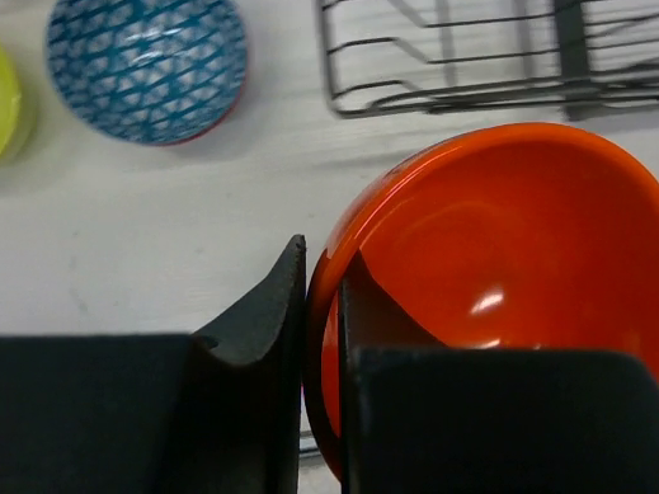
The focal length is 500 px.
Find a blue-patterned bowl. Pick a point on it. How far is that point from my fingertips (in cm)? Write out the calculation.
Where the fingertips would meet: at (322, 275), depth ≈ 14.8 cm
Blue-patterned bowl: at (147, 52), depth ≈ 34.5 cm
Forward = object depth - fingertip depth = 34.5 - 14.8 = 19.7 cm
Right of the fingertips ≈ -13.3 cm
Down from the fingertips ≈ -12.3 cm
Distance = √(forward² + right² + down²) = √(19.7² + (-13.3)² + (-12.3)²) = 26.8 cm
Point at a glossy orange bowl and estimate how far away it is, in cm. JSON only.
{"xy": [523, 234], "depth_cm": 15.7}
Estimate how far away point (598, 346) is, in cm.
15.6
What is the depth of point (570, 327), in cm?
16.0
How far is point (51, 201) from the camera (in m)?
0.366
